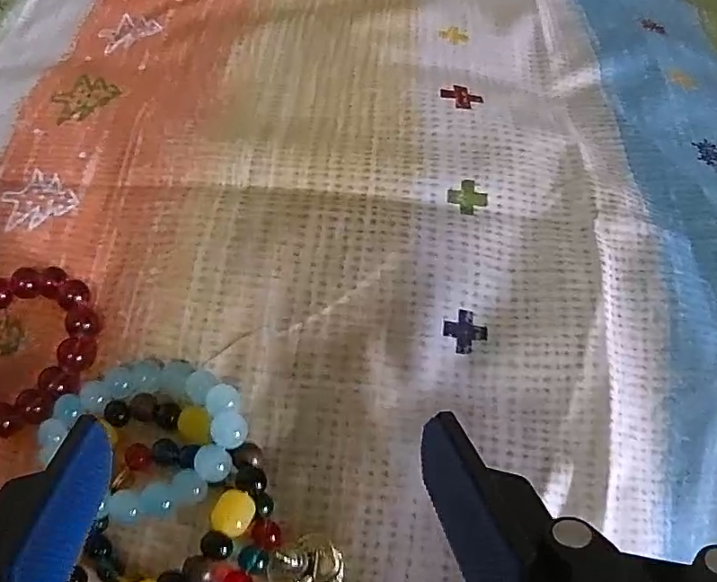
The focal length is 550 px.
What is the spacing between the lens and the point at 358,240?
0.685 feet

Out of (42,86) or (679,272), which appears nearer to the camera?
(679,272)

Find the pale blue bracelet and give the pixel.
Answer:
(157,433)

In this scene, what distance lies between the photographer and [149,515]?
0.498ft

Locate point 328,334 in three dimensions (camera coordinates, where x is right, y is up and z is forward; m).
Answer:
(-0.010, -0.015, 0.191)

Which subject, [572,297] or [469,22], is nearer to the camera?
[572,297]

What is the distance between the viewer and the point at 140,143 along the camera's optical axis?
0.235m

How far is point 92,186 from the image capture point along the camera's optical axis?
8.85 inches

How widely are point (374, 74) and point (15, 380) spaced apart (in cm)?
21.1

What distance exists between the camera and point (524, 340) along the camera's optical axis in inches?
7.45

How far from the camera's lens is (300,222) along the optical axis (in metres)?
0.213

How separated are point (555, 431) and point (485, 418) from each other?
0.083 feet

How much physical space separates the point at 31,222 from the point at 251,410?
135 mm

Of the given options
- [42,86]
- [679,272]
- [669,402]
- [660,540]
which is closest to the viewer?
[660,540]

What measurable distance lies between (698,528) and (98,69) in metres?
0.353

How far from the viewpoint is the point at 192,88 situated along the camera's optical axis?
0.829ft

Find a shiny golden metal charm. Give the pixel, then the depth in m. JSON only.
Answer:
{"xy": [310, 562], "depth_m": 0.154}

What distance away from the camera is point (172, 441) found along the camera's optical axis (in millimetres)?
171

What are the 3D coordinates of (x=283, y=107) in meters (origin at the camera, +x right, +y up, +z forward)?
(-0.033, 0.085, 0.245)

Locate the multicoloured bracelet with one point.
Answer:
(186, 579)
